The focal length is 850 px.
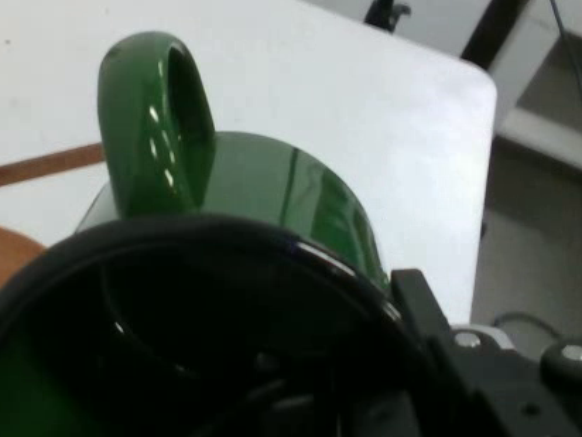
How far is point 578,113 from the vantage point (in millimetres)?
1459

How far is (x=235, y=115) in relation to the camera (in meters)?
0.664

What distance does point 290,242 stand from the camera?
0.139 meters

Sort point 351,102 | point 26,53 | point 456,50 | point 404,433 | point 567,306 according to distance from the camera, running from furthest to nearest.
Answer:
point 567,306 > point 456,50 > point 351,102 > point 26,53 > point 404,433

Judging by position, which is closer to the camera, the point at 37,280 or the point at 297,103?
the point at 37,280

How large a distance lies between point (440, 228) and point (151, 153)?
0.520m

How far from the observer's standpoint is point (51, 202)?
55.5cm

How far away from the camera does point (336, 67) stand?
0.747 meters

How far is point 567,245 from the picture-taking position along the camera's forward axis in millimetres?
1615

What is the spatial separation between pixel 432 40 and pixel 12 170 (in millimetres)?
983

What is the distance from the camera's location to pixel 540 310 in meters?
1.488

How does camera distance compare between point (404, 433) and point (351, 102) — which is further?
point (351, 102)

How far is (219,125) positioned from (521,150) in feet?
4.036

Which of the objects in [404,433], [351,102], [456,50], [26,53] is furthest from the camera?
[456,50]

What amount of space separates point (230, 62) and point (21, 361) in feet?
1.861

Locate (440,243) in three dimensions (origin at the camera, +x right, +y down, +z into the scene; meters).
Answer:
(0.109, 0.019, 0.636)

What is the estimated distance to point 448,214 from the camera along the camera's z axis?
66.3 cm

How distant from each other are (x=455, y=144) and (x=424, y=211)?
9.4 cm

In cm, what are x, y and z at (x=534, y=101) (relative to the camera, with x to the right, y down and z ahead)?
(40.2, -19.5, 144.7)

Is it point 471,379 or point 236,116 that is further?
point 236,116

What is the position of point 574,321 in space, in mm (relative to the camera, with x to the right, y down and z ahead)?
(481, 176, 1494)

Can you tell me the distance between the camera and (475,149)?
72.6 cm

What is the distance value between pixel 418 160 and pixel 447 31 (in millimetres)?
605
